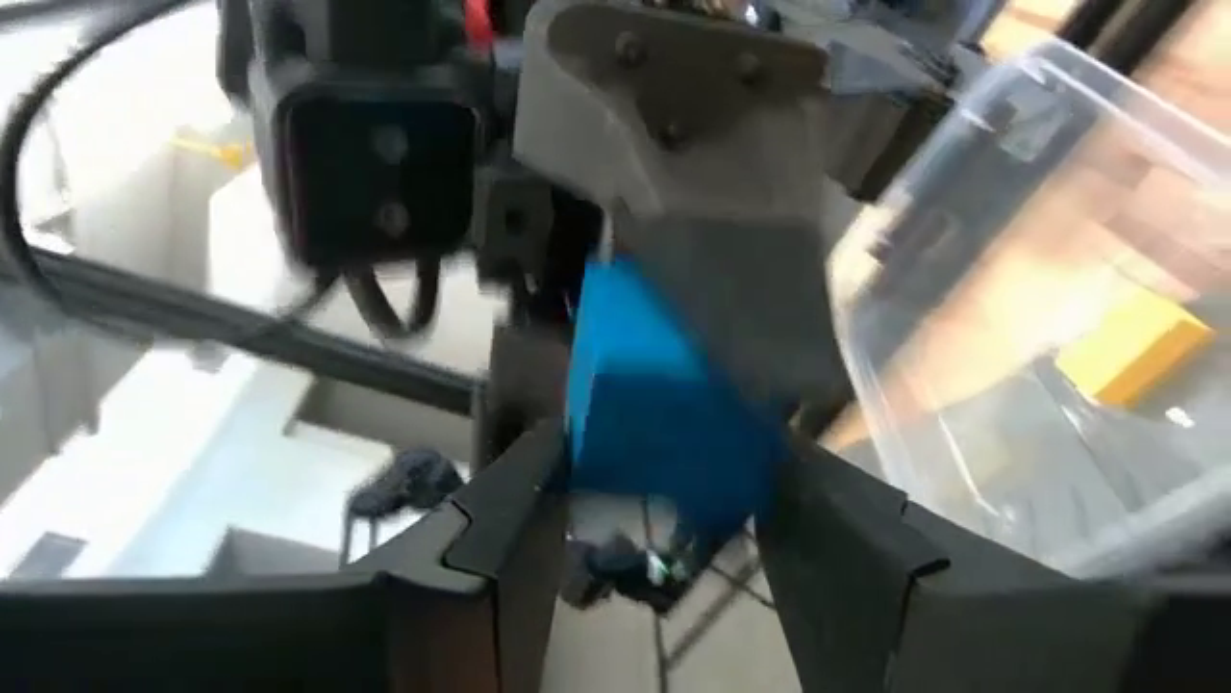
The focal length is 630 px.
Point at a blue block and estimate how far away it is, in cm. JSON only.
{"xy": [674, 441], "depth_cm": 9.5}
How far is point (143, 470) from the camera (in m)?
2.866
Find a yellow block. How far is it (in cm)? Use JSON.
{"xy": [1122, 359], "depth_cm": 35.7}
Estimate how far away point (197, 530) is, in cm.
283.5
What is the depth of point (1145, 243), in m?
0.392
